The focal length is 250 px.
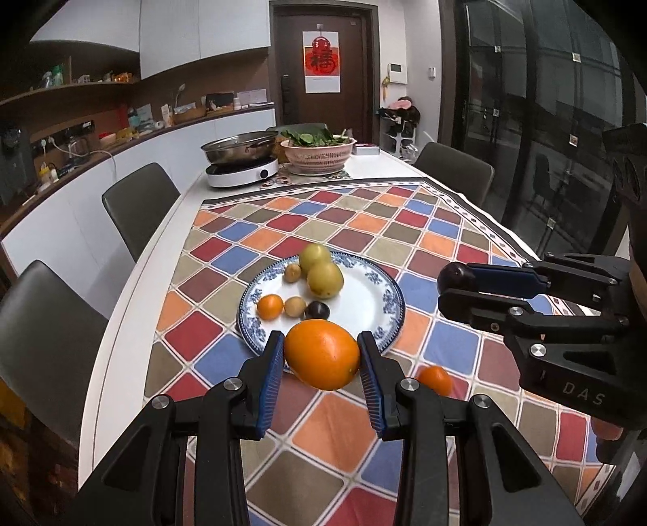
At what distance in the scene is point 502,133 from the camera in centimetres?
109.0

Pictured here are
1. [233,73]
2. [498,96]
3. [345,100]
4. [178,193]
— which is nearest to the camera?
[178,193]

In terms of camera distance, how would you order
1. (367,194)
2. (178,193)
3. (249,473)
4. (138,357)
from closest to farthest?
(249,473) < (138,357) < (367,194) < (178,193)

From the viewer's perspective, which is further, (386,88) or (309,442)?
(386,88)

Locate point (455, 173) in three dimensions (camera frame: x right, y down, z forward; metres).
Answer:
(0.462, -0.349, 0.714)

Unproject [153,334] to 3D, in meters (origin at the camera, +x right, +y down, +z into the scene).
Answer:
(-0.243, 0.086, 0.294)

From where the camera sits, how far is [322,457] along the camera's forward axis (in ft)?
0.605

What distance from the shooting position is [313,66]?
1.660 m

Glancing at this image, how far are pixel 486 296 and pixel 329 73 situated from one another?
246.7 cm

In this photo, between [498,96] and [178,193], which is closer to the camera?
[178,193]

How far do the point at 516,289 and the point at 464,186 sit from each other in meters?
0.730

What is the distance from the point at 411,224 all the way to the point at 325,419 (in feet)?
1.383

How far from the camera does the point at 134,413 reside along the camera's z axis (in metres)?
0.200

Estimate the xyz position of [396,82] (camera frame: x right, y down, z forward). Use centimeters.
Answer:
(70.3, -177.5, 171.0)

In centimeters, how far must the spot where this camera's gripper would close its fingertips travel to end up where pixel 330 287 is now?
18.8

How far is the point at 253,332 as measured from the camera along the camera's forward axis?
0.943ft

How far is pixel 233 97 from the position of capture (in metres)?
1.533

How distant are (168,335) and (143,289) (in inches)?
5.75

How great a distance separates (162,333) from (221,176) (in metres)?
0.536

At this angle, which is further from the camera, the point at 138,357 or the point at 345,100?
the point at 345,100

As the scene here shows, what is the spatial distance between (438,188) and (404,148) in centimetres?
149.5

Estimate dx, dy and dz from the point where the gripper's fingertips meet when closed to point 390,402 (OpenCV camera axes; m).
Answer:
(0.024, 0.008, -0.057)

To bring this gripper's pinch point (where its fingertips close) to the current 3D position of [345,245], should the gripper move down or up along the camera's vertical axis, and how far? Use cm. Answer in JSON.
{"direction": "up", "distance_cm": 8.7}

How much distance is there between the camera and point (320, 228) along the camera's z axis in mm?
492

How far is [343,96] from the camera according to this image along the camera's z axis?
1899 millimetres

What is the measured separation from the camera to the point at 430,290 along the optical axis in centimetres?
34.7

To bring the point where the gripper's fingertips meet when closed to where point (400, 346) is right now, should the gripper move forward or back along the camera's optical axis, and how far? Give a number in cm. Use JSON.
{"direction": "forward", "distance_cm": 14.6}
